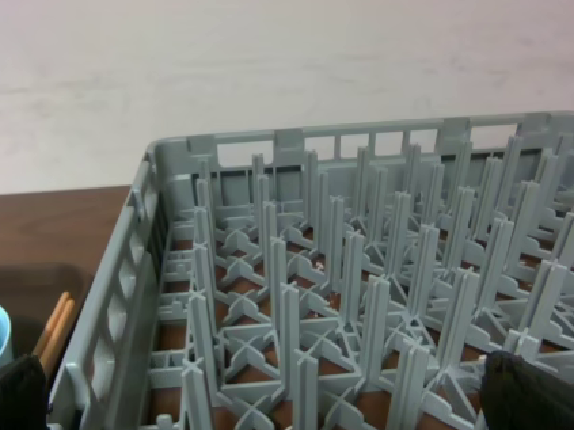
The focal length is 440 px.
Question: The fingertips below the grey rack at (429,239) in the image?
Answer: yes

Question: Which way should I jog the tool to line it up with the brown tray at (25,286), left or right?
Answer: left

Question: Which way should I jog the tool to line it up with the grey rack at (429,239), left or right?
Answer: right

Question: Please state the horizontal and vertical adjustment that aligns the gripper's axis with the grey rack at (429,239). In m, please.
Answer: 0.12 right, then 0.06 down

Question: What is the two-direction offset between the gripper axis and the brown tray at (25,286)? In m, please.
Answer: 0.22 left, then 0.15 down

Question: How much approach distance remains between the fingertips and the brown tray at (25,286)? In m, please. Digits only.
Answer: 0.28

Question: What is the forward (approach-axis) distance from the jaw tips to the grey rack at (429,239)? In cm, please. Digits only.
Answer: 21

